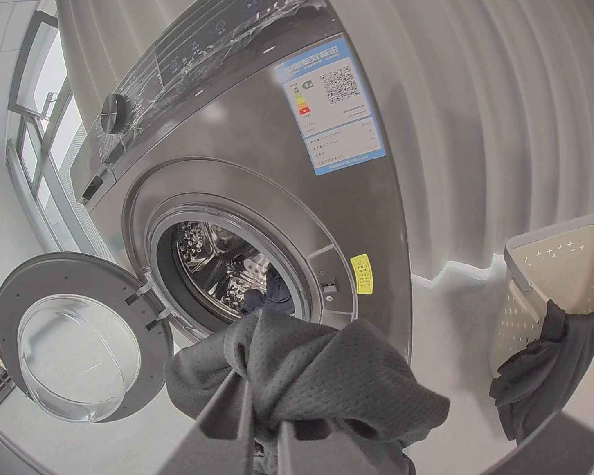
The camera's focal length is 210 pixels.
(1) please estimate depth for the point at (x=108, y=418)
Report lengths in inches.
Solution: 10.5 inches
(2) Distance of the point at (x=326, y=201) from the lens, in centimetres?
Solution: 21.3 centimetres
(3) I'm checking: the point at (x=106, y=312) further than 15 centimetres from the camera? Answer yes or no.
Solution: yes
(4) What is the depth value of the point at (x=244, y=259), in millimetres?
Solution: 696 millimetres
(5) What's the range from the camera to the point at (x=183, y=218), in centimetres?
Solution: 27.7 centimetres
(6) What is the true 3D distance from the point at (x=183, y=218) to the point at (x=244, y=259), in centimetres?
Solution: 43.1 centimetres
